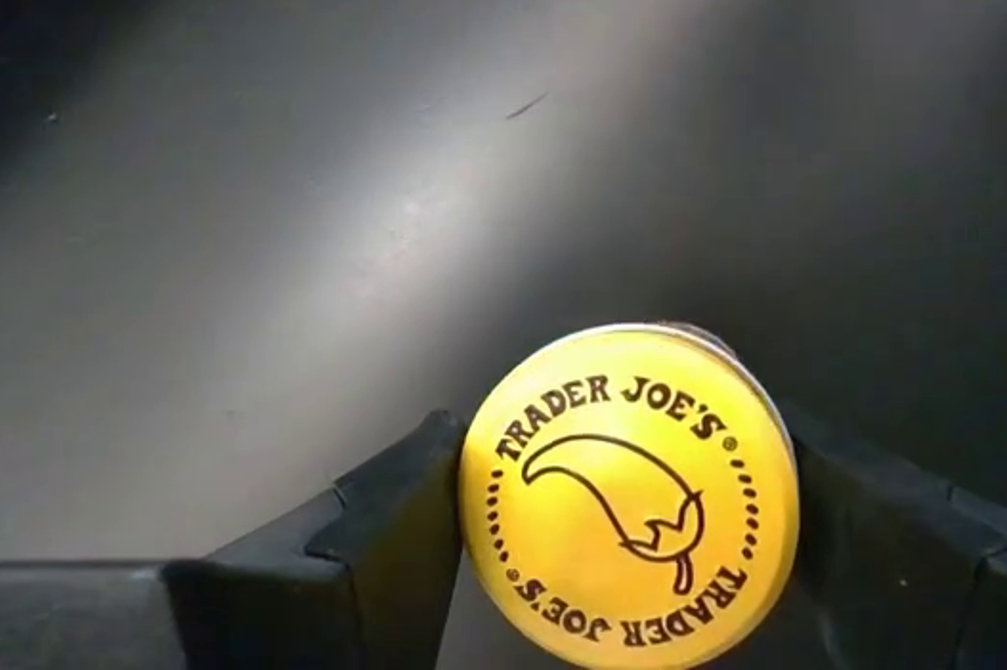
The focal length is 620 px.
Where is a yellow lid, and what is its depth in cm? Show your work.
Position in the image: (631, 487)
Edges: (461, 496), (795, 496)
Span in the image = 795 - 461 = 334 px
Physical span ≈ 4.7 cm
Depth = focal length * physical span / span in the image = 620 * 4.7 / 334 = 8.7 cm
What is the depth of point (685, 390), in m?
0.082
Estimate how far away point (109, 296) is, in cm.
19.6
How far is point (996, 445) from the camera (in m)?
0.201
